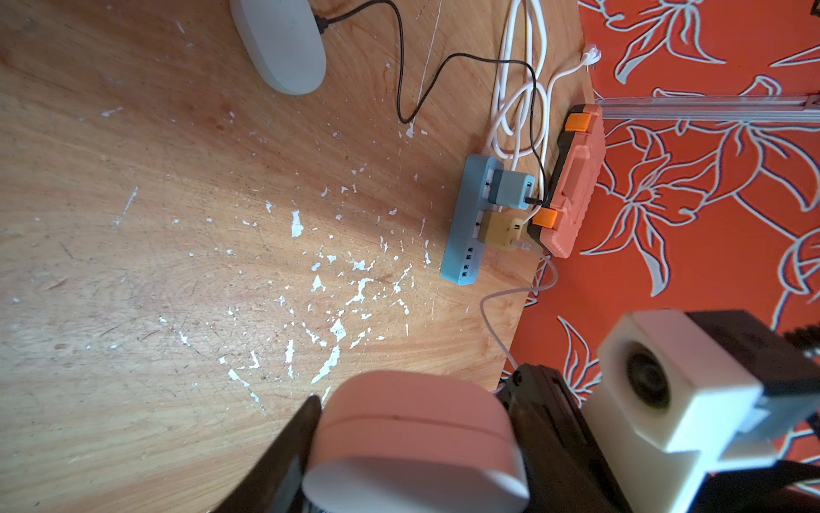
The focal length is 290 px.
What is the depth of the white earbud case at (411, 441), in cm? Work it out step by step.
Actual size ≈ 5.0 cm
Edge pixels: (313, 441), (515, 441)
Size in the image = 515 − 313 = 202 px
Depth = focal length × actual size ÷ size in the image = 290 × 5.0 ÷ 202 = 7.2 cm
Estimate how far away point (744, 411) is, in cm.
8.7
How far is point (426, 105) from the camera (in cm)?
29.3
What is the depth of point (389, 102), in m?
0.26
